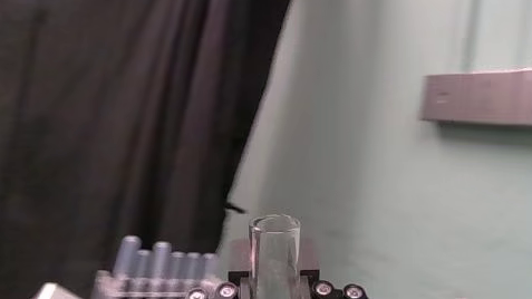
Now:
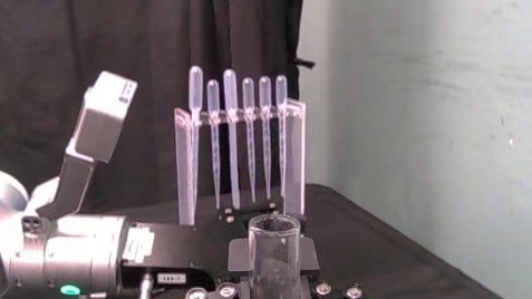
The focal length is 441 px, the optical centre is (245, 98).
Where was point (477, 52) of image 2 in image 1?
[391, 249]
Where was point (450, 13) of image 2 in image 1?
[373, 204]
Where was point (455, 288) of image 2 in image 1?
out of view
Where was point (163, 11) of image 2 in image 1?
[112, 131]
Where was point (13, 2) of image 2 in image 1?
out of view
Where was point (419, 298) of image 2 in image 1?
out of view
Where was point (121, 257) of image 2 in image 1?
out of view
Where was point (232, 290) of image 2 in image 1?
on the gripper
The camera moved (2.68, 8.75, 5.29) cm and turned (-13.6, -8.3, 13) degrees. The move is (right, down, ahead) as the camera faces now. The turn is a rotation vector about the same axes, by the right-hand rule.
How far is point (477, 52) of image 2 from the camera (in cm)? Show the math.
Match in image 1: (391, 249)
Lens distortion: small
Without the rotation = (391, 249) rotated by (13.6, 8.3, -13) degrees = (477, 101)
Disparity in y = 101 - 52 = 49 px
Pixels from centre = 101 - 98 = 3 px
Depth = (focal length * move down - pixels from centre * move ahead) / disparity = (441 * 8.75 - 3 * 5.29) / 49 = (3858.75 - 15.87) / 49 = 3842.88 / 49 = 78.4 cm
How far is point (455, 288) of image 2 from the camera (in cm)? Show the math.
Match in image 1: out of view, so can't triangulate
Depth by eye: about 47.2 cm
